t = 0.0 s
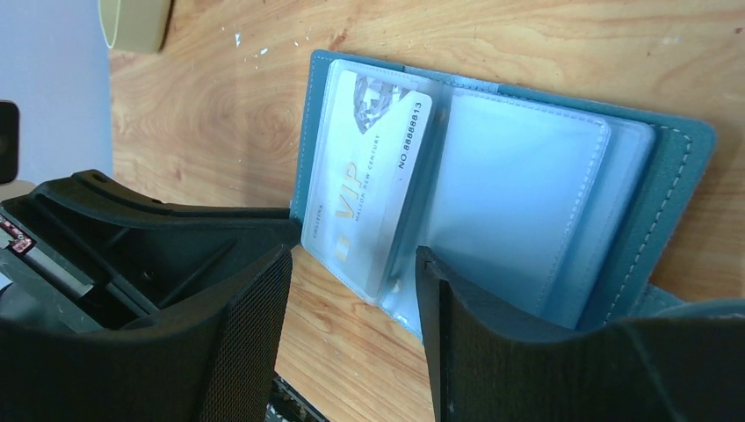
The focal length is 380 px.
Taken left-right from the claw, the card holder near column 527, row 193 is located 5 centimetres right.
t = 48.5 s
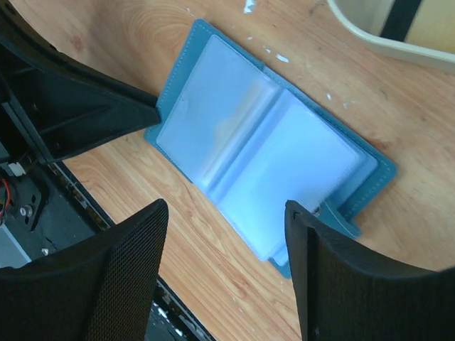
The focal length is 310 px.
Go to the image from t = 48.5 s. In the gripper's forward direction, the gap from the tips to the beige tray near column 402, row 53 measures 5 centimetres.
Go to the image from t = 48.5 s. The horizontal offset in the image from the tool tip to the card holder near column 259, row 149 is 2 centimetres right.
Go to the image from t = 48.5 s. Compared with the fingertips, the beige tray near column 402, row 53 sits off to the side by 8 centimetres right.
